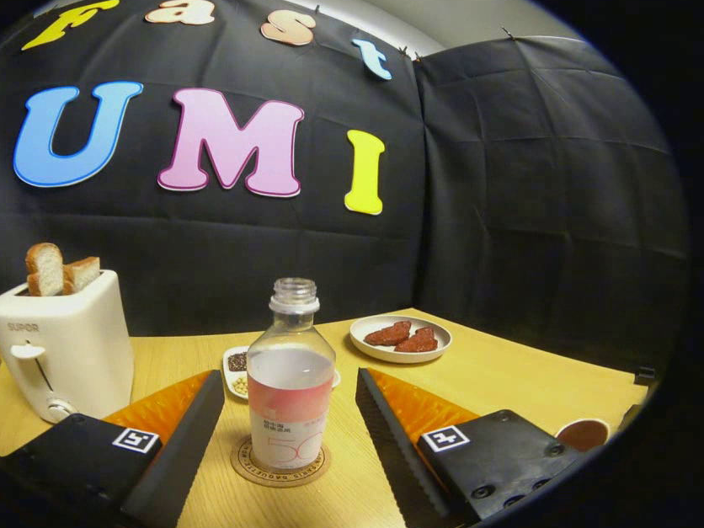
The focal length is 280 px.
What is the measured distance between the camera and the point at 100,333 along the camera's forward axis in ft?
0.503

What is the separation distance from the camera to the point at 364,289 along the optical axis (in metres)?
0.876

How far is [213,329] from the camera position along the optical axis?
53.7 centimetres

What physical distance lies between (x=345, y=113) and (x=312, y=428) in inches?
35.35

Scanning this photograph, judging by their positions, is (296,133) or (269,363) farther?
(296,133)

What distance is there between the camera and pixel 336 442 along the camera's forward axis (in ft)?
0.722

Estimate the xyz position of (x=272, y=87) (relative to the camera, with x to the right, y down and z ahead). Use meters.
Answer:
(-0.181, -0.539, 0.565)

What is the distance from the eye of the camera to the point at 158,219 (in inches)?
16.99

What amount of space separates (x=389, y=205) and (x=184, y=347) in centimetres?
78.6

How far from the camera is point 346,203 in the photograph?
0.781 metres

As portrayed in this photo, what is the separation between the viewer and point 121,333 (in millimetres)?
233

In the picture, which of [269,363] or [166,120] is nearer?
[269,363]

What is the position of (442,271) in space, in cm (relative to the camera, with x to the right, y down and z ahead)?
(37.6, 3.6, 109.8)

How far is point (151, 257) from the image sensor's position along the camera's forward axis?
0.429m

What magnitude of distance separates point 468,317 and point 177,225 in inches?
41.22

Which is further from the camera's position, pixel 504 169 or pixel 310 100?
pixel 504 169

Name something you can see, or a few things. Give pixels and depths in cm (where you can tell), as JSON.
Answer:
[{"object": "toaster", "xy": [62, 353]}, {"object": "coaster", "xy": [282, 478]}, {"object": "cup", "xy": [583, 434]}, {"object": "snack plate", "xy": [400, 338], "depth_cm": 51.3}, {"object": "uncapped bottle", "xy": [290, 384], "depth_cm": 14.2}]

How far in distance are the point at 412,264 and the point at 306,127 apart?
68.7 centimetres
